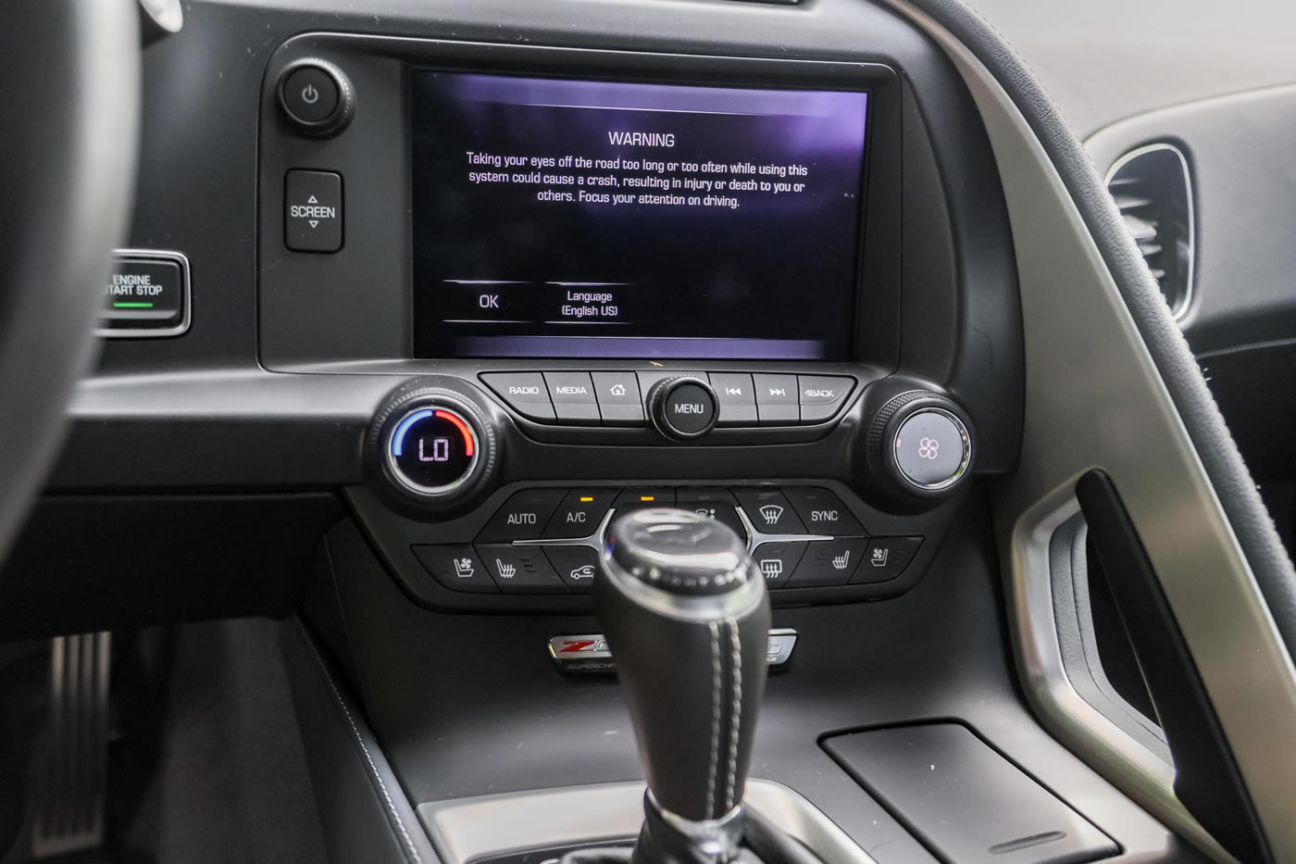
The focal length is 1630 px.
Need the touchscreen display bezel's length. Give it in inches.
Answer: 8.2 inches
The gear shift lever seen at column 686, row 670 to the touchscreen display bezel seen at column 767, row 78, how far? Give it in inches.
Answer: 10.5 inches
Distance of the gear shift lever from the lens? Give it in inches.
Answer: 19.4 inches
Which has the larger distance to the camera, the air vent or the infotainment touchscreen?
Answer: the air vent
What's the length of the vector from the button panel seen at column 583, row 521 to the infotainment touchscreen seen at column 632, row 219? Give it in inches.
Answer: 4.7 inches
